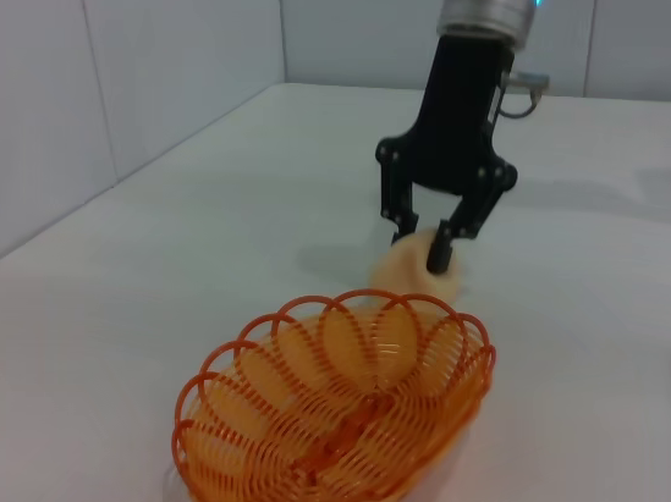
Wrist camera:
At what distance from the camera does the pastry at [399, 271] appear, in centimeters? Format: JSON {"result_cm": 46.6}
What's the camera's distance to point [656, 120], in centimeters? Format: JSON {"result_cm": 79.4}
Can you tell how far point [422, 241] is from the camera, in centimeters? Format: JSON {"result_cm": 46.5}
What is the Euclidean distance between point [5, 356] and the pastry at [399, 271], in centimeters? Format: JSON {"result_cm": 24.6}
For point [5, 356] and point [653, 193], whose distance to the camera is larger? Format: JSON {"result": "point [653, 193]"}
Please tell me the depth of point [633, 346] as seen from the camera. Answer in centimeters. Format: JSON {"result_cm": 44.5}
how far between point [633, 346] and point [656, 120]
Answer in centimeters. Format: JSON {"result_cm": 42.8}
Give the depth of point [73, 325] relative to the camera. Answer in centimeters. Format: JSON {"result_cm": 47.4}
